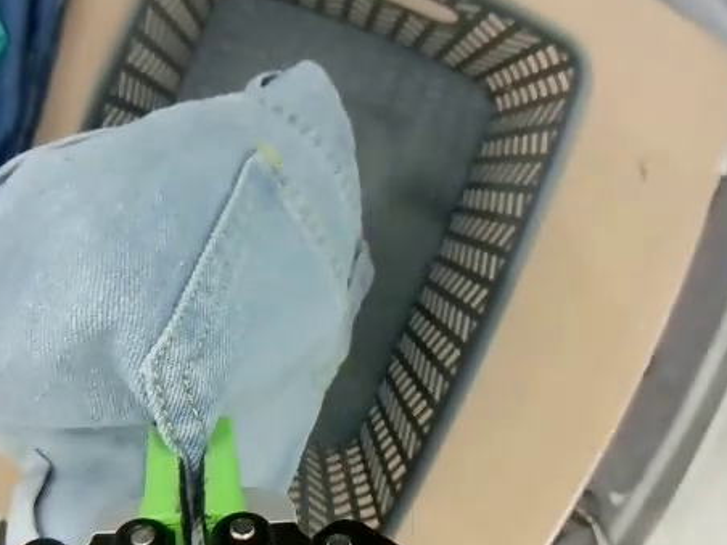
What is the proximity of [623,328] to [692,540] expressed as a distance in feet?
4.378

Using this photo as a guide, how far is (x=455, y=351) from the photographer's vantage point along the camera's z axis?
1.029 ft

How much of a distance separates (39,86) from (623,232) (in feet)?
1.452

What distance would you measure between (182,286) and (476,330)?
0.200 meters

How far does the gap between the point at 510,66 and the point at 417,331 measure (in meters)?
0.183

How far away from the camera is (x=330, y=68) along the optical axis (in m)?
0.379

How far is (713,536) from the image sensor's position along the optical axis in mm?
1251

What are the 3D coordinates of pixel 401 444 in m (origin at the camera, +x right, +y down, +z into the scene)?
(0.024, 0.102, 0.336)

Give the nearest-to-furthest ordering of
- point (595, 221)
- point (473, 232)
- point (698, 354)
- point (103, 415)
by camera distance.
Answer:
point (103, 415) → point (473, 232) → point (595, 221) → point (698, 354)

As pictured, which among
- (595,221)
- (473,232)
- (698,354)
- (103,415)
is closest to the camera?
(103,415)

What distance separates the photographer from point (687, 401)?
1472 mm

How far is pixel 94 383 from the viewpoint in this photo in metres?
0.118

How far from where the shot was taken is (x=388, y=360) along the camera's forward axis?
418 mm

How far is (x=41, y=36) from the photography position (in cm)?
33.1

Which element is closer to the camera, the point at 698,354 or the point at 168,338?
the point at 168,338

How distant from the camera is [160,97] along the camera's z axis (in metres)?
0.331

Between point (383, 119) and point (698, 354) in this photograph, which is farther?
point (698, 354)

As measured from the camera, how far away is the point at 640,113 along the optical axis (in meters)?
0.405

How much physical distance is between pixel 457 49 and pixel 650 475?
1.577 metres

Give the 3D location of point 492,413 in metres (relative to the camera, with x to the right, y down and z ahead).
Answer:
(0.102, 0.109, 0.436)

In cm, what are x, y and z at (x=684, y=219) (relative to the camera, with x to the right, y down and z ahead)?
(26.2, -4.7, 42.2)

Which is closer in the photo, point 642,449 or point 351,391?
point 351,391
